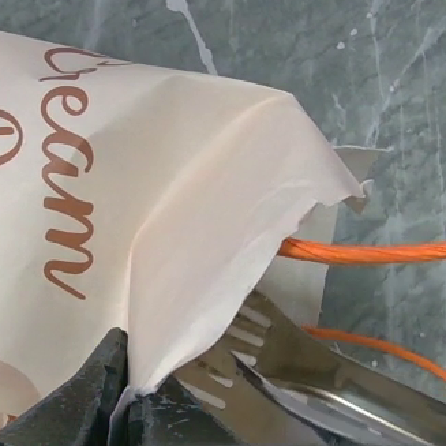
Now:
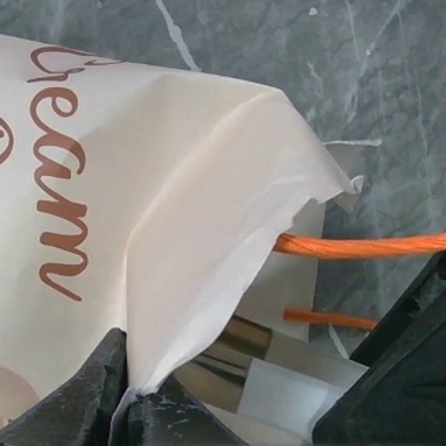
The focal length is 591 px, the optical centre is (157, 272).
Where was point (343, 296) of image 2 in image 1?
[352, 323]
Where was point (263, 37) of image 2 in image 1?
[291, 67]
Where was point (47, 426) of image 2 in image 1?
on the gripper
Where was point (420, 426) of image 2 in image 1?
out of view
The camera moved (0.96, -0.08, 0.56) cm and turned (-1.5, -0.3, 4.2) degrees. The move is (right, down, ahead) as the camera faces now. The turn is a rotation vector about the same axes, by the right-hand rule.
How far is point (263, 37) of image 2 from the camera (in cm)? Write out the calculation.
In image 1: (291, 67)
Lens distortion: small
Without the rotation = (291, 67) rotated by (1.5, 0.3, -4.2) degrees = (279, 40)
Parallax in x = 279 - 263 = 16 px
Pixels from centre = 279 - 157 = 122 px
Depth = (focal length * move right - pixels from centre * move ahead) / parallax = (591 * 0.96 - 122 * 0.56) / 16 = (567.36 - 68.32) / 16 = 499.04 / 16 = 31.2 cm
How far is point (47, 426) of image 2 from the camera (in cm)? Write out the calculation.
In image 1: it moves with the camera, so can't triangulate
Depth ≈ 8.6 cm
